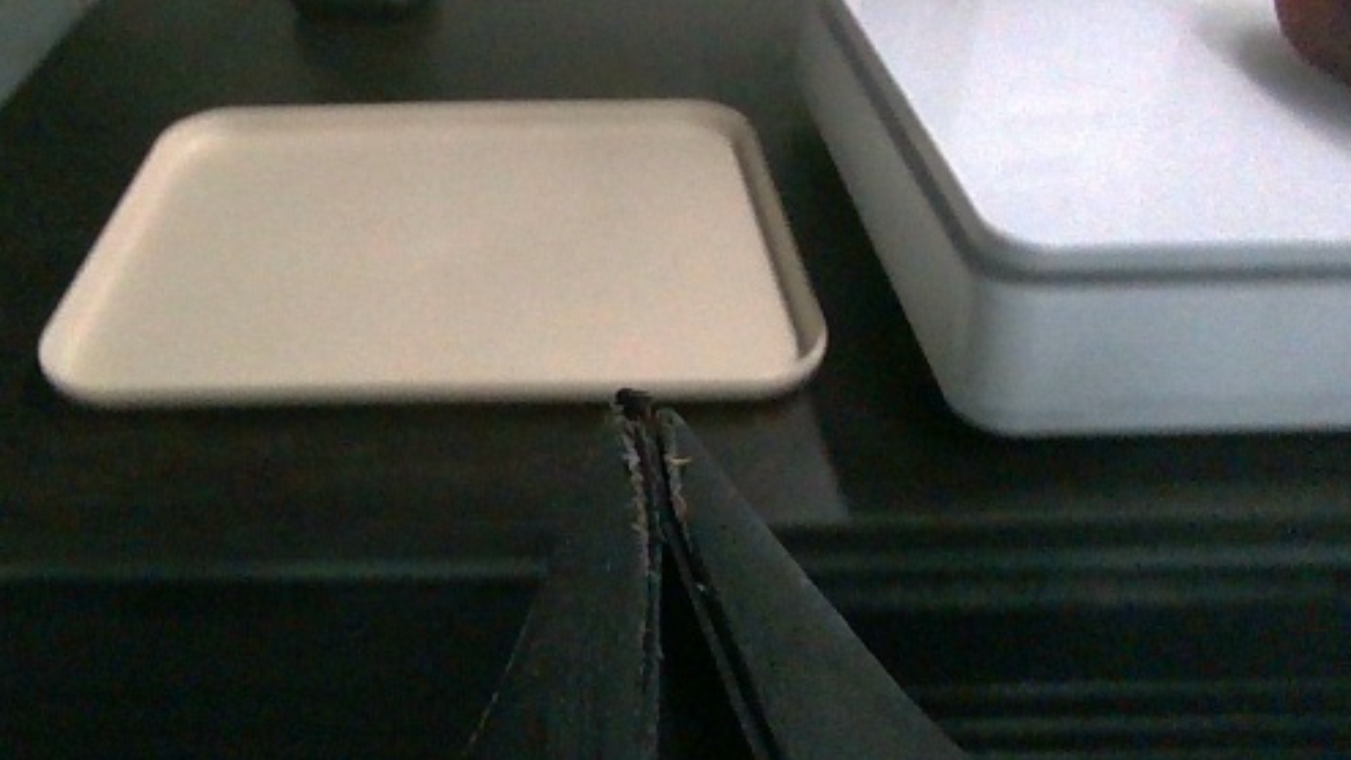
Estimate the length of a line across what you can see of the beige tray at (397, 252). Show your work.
True span ≈ 30.3 cm
Opposite edges: (90, 255), (793, 249)
Span in the image = √((793 − 90)² + (255 − 249)²) = 703 px
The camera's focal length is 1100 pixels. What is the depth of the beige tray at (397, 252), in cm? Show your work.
Distance from the camera = focal length × true span / span in the image = 1100 × 30.3 / 703 = 47.4 cm
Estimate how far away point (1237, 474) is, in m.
0.36
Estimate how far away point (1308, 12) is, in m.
0.42
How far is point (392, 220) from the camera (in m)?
0.51
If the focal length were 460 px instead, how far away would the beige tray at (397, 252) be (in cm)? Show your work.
Distance from the camera = focal length × true span / span in the image = 460 × 30.3 / 703 = 19.8 cm
